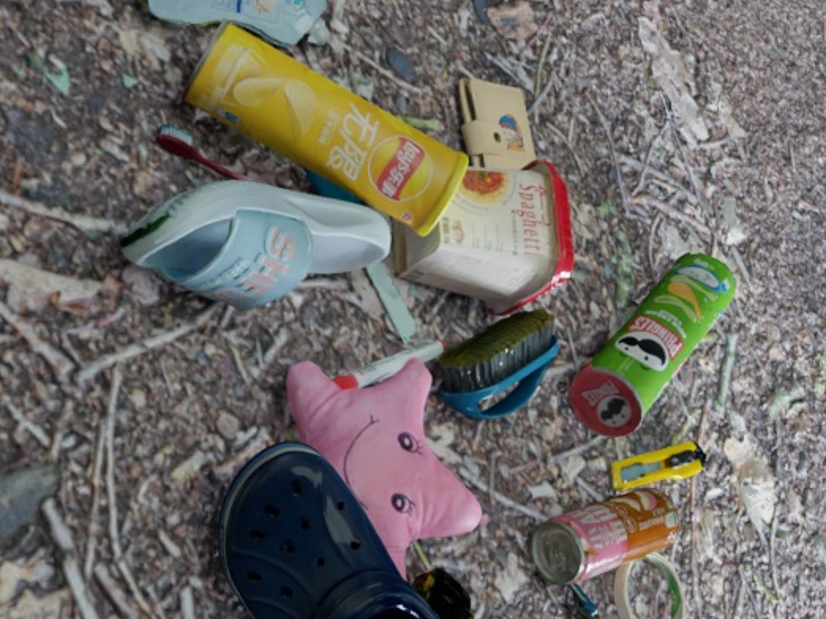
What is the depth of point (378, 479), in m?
1.03
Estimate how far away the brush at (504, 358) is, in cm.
121.8
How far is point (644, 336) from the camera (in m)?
1.32
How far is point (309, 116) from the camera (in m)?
1.06
